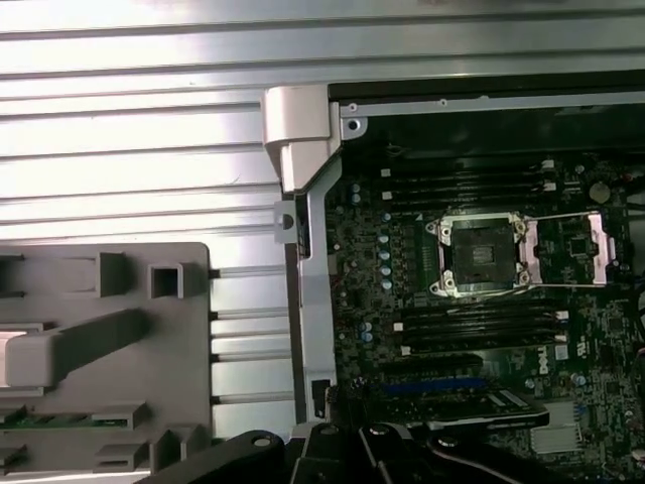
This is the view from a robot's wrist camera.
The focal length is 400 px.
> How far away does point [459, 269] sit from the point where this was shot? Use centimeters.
36.4 centimeters
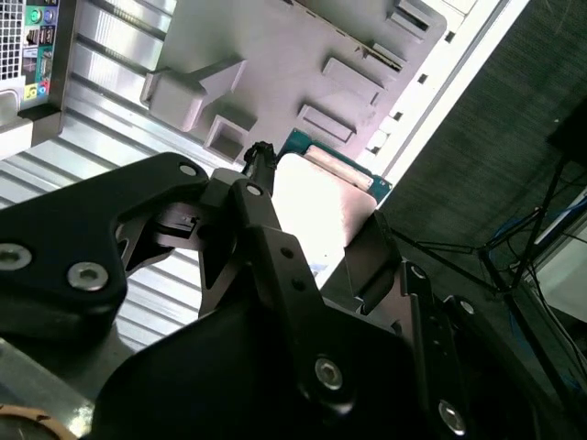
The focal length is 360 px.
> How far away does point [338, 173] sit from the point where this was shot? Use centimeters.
14.2 centimeters
